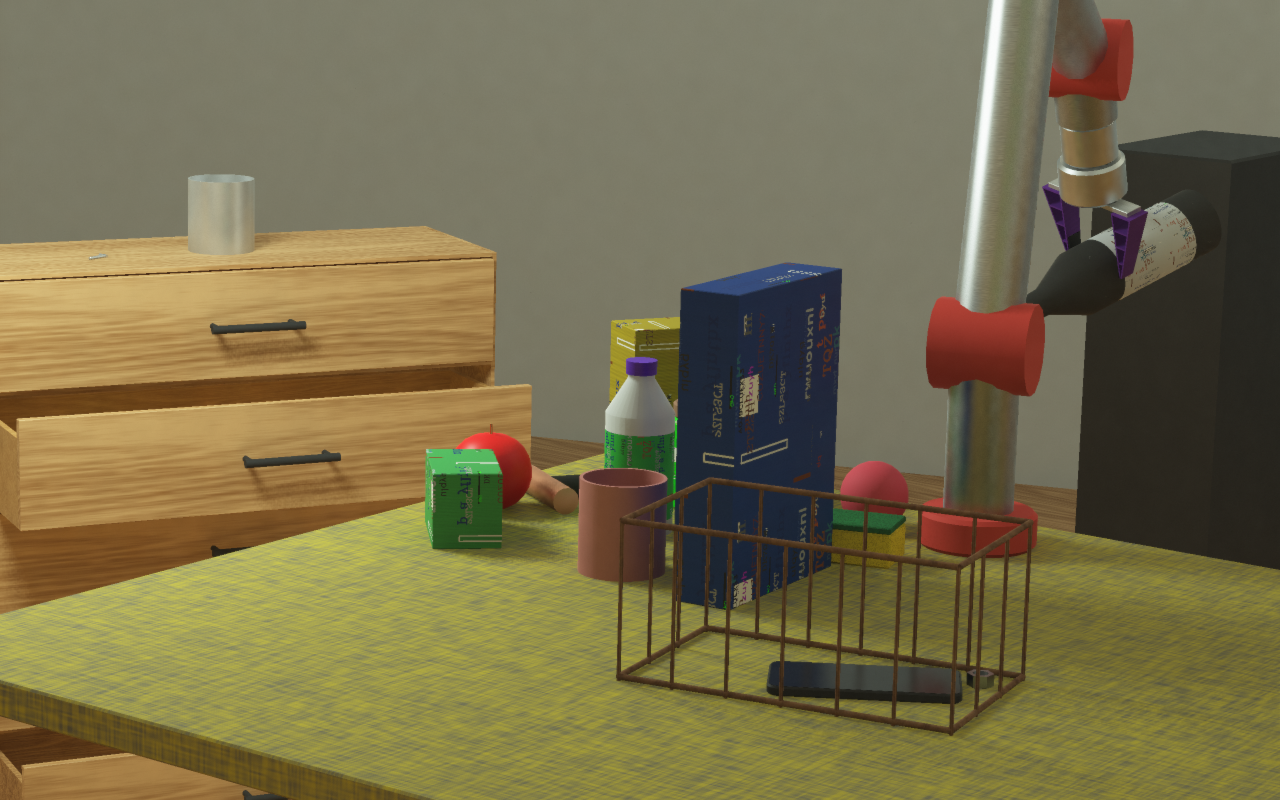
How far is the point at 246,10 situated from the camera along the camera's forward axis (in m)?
6.612

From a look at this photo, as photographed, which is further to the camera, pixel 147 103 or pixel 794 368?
pixel 147 103

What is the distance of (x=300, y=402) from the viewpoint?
3902 mm

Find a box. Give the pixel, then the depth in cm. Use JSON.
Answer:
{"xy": [463, 499], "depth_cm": 283.0}

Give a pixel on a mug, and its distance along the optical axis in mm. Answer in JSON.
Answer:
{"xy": [602, 523], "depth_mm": 2730}

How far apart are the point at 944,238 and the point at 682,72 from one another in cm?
65.0

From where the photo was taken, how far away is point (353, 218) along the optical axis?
6.616 meters

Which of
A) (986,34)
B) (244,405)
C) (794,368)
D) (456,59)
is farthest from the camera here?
(456,59)

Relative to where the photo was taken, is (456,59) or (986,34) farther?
(456,59)

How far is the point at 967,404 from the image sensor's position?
9.352ft

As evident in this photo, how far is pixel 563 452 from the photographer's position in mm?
6416

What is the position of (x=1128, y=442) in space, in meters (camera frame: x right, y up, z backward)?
(0.706, -0.061, -4.386)

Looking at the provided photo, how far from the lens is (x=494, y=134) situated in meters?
6.472

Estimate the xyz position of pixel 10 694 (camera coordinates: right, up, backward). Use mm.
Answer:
(-495, -232, -2386)

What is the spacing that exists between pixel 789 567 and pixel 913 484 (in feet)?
11.446

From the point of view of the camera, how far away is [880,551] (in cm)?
280.1

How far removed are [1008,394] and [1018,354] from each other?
5.2 centimetres

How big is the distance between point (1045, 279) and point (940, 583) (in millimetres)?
669

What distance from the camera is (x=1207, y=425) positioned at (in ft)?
14.133
